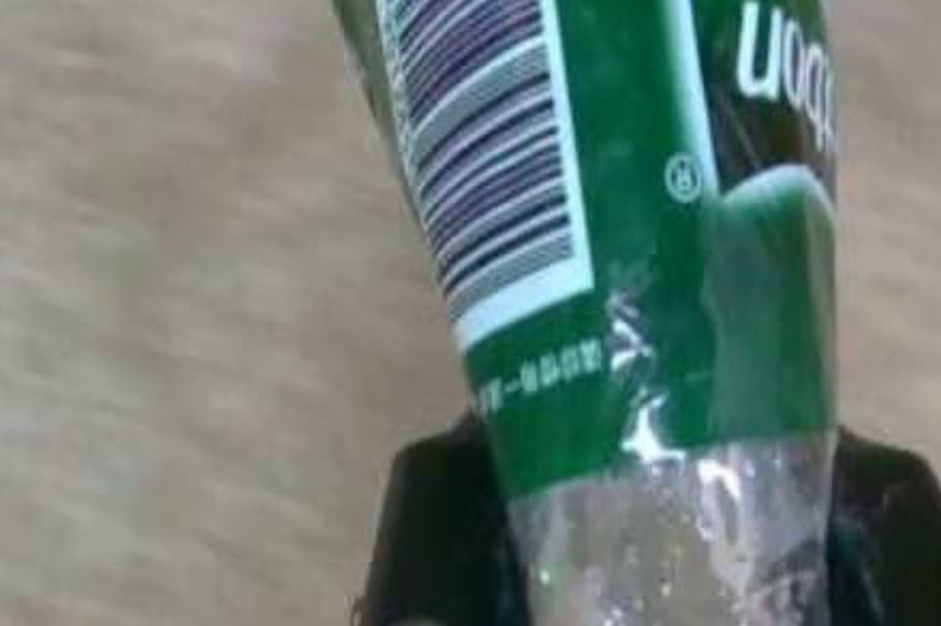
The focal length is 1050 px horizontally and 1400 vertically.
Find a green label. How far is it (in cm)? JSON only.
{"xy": [582, 11], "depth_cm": 9.8}
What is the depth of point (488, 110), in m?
0.103
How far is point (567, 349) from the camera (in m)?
0.102
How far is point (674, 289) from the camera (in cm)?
9.9
